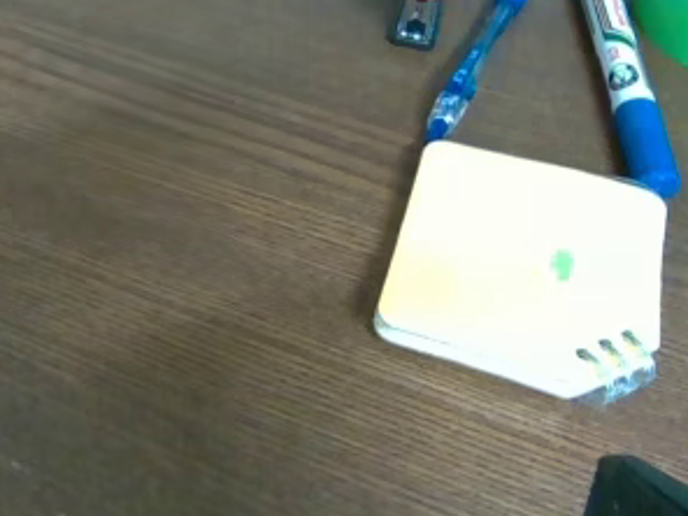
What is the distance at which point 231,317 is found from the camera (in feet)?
0.782

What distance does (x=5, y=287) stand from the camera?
0.233 meters

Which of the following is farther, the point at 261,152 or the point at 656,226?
the point at 261,152

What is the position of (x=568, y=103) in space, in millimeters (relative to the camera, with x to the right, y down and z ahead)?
(88, -62, 313)

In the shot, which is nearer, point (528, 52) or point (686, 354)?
point (686, 354)

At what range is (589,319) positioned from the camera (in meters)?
0.236

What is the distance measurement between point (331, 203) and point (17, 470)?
0.442 feet

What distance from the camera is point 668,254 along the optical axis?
274mm

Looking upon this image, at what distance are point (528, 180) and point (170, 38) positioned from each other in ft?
0.518

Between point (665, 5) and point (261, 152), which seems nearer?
point (261, 152)

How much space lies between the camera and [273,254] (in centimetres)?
25.4

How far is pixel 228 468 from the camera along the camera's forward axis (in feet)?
0.692

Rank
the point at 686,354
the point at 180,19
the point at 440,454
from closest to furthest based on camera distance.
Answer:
the point at 440,454 < the point at 686,354 < the point at 180,19

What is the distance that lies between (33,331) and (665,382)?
7.59 inches

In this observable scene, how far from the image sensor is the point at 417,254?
244 millimetres

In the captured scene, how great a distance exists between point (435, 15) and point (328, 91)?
0.191 ft

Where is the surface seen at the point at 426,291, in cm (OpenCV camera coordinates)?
(2.4, 1.0, 23.7)

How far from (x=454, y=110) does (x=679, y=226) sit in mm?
87

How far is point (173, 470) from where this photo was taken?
0.684 ft

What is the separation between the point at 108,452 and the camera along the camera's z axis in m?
0.208

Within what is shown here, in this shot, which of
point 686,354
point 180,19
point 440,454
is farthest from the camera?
point 180,19

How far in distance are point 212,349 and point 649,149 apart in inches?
6.67

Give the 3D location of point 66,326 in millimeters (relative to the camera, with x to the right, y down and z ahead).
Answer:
(-87, 22, 228)
